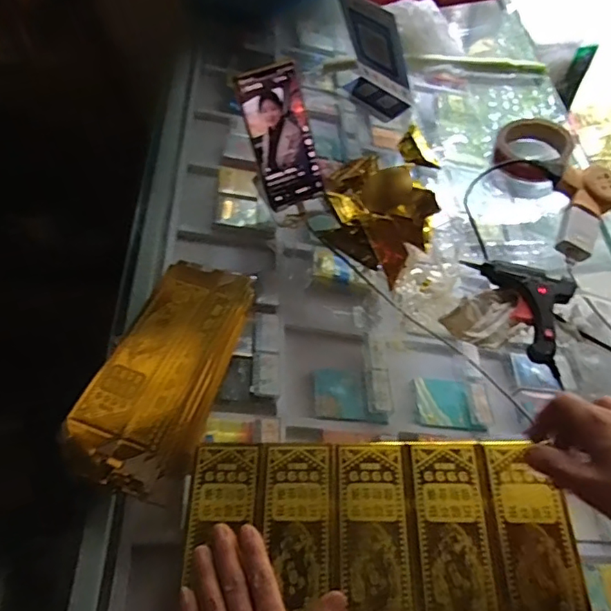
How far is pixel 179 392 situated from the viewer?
0.55 metres

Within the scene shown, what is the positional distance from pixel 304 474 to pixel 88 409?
22.6cm

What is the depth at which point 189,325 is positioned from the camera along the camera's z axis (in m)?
0.59

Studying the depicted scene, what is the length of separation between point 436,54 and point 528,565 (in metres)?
0.73

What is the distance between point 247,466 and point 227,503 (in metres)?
0.04

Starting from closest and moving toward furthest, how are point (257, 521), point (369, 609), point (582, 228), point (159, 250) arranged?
point (369, 609)
point (257, 521)
point (582, 228)
point (159, 250)

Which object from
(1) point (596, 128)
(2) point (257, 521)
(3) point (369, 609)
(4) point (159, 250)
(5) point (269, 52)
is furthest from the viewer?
(1) point (596, 128)

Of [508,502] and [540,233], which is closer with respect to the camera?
[508,502]

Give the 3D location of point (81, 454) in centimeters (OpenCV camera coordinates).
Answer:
(-21.5, 14.3, 52.8)

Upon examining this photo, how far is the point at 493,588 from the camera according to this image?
0.43 metres

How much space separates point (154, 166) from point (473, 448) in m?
0.58

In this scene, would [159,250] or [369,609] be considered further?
[159,250]

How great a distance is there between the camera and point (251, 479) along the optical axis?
0.49 m

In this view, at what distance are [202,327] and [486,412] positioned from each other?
14.66 inches

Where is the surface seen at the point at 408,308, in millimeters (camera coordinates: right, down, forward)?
(119, 4, 632)

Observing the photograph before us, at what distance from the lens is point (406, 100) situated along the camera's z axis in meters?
0.83

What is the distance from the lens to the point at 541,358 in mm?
563

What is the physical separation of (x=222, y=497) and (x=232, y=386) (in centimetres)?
18.2

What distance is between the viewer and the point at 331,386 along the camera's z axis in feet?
2.24

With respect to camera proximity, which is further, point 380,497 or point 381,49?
point 381,49

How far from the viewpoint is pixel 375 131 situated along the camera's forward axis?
100.2cm

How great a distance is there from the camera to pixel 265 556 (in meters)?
0.44

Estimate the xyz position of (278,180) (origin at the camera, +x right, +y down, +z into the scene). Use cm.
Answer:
(-3.3, -15.3, 67.1)
